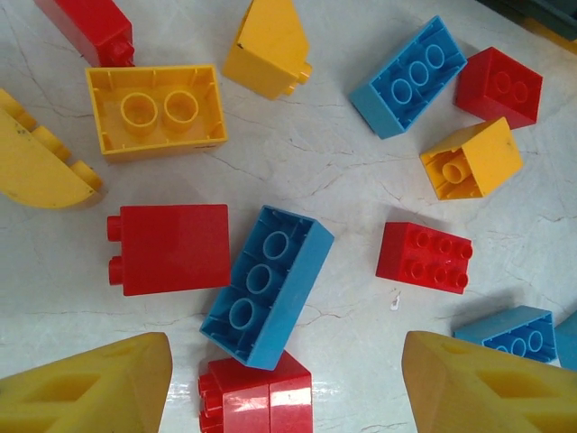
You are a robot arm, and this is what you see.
Query: Which direction should the red block at pixel (175, 245) be pushed, toward the camera or away from the camera, so it ends up the same distance from the lens as the small yellow plastic brick at pixel (478, 157)?
Result: away from the camera
Query: If horizontal pixel positions are counted from the image's right edge, is the small yellow plastic brick at pixel (478, 157)'s value smaller or larger than the gripper's?
Result: smaller
Query: If the small yellow plastic brick at pixel (478, 157) were spun around to face directly away from the red block at pixel (175, 245), which side of the picture would it be facing, right or left?
Result: right
Query: Suppose a radar at the camera lens pinged once. Would the echo off the red block at pixel (175, 245) arrive after the echo off the small yellow plastic brick at pixel (478, 157)?
Result: no
Query: Scanning the gripper right-to-left across the camera view, does it line up with the red block at pixel (175, 245) after or before crossing where it is now?
Result: after
